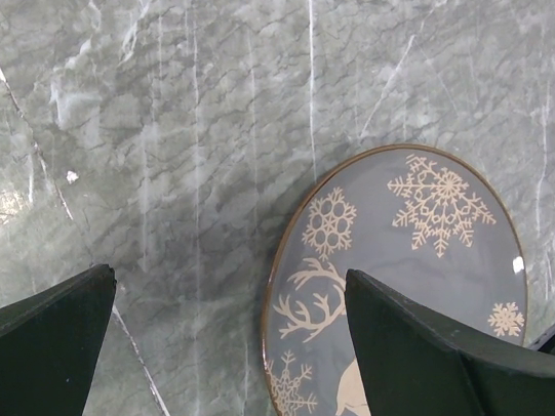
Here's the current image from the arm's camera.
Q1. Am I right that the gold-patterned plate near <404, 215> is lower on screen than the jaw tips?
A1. no

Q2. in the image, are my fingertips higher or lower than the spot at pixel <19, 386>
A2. higher

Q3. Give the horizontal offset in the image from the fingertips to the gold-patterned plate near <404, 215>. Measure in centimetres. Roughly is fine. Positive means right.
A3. 11

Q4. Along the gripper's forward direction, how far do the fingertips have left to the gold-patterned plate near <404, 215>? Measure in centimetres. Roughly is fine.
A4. 9

